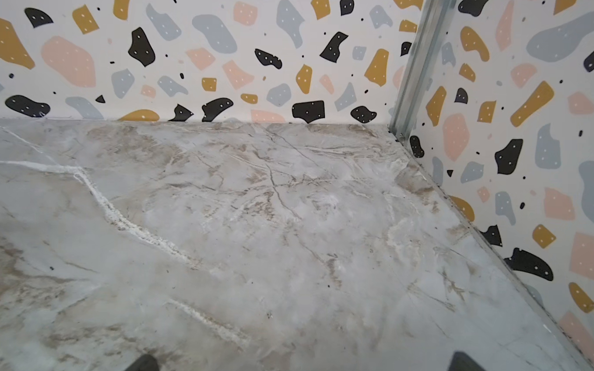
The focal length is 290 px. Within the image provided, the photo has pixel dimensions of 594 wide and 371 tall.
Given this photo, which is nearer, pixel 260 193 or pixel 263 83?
pixel 260 193

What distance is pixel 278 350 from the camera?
0.650 feet

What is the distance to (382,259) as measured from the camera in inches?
10.61

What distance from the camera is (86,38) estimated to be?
0.393 m

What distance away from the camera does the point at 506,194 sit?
0.351m

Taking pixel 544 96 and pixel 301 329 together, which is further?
pixel 544 96

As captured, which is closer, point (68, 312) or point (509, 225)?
point (68, 312)

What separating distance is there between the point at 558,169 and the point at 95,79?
57.1 centimetres

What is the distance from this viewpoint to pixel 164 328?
0.663 feet

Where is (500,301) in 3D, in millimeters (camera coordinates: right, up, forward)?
(176, -94, 247)

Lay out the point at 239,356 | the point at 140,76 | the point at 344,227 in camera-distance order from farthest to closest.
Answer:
the point at 140,76 → the point at 344,227 → the point at 239,356

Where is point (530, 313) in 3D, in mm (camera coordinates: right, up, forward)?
(198, -101, 240)

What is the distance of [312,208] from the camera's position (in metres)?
0.316

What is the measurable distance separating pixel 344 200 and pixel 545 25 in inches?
10.63

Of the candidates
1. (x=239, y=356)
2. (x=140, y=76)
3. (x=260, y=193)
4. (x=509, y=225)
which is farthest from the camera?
(x=140, y=76)

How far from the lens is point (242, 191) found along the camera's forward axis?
32.4 cm

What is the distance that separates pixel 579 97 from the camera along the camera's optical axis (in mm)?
279

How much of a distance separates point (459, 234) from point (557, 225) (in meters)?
0.096

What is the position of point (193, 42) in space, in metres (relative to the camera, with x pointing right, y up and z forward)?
(-0.142, 0.183, 0.418)

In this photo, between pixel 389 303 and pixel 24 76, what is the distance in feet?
1.686

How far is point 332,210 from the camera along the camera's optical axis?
31.6 centimetres

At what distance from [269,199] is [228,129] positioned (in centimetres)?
15.5

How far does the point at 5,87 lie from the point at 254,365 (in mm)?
475
